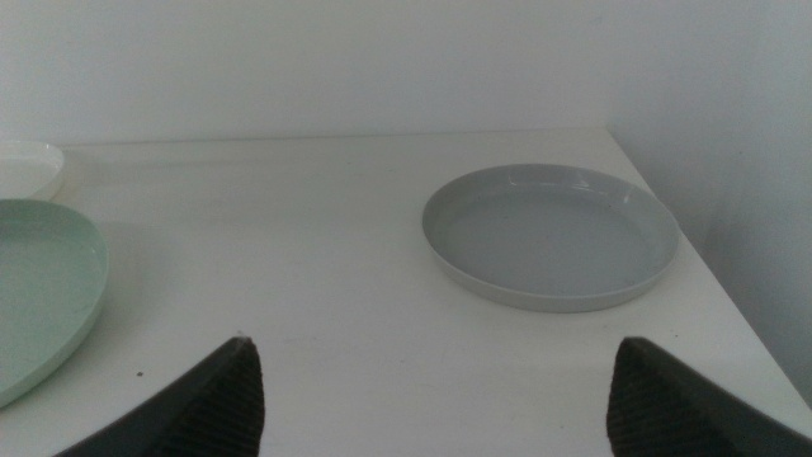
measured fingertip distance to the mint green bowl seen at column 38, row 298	0.370 m
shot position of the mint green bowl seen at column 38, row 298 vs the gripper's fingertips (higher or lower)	higher
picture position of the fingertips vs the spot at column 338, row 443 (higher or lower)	higher
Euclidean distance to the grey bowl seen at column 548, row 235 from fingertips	0.338 m
